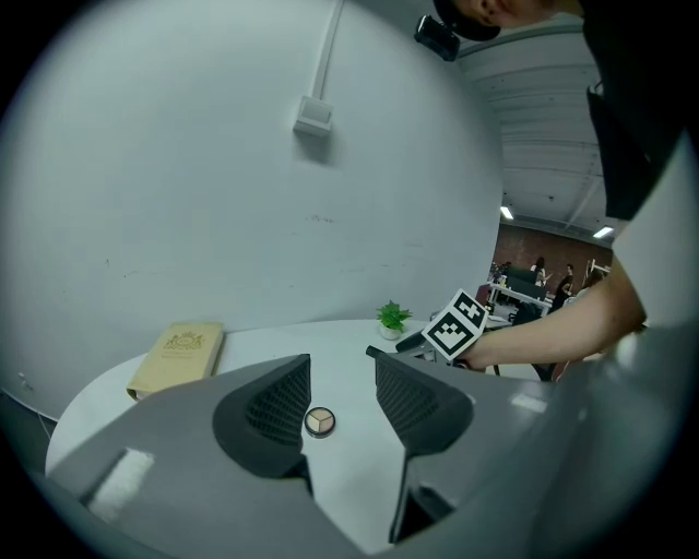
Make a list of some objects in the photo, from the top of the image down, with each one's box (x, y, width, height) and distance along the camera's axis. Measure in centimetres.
- small green potted plant: [377, 301, 35, 40]; 44.5 cm
- round makeup compact: [305, 407, 31, 31]; 20.8 cm

